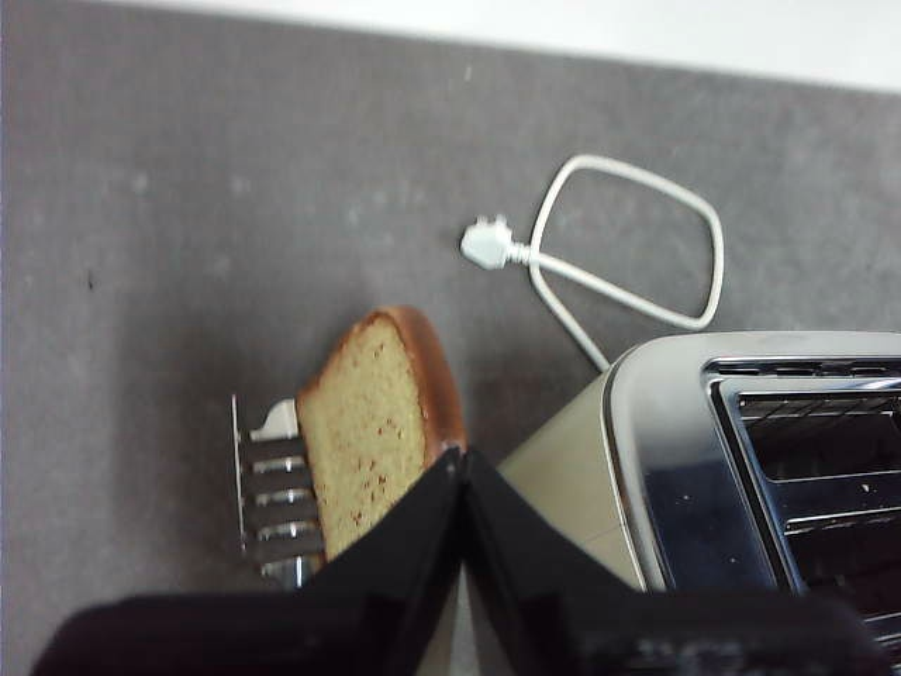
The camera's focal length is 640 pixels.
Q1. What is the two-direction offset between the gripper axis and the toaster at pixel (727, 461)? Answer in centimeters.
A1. 10.1 cm right / 5.7 cm down

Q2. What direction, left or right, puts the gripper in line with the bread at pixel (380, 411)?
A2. left

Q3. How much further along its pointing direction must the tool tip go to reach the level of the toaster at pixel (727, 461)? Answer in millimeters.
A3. roughly 98 mm

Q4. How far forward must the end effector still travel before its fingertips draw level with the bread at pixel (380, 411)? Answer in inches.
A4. roughly 6.0 in

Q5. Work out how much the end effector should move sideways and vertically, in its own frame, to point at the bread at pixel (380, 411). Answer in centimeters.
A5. 3.7 cm left / 6.4 cm down

